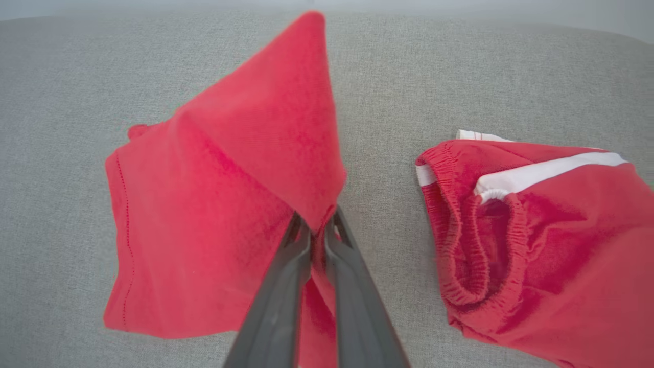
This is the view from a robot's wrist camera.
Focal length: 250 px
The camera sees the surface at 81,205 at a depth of 218 millimeters.
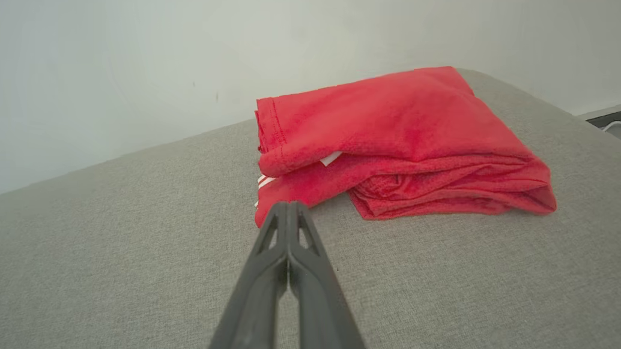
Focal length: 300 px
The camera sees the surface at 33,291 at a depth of 240 millimeters.
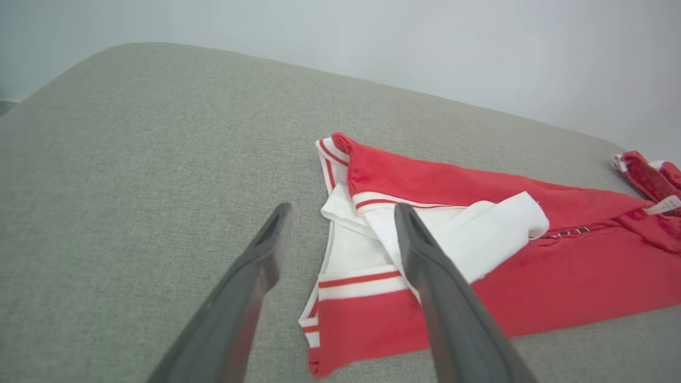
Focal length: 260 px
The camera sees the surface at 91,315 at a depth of 131 millimeters.
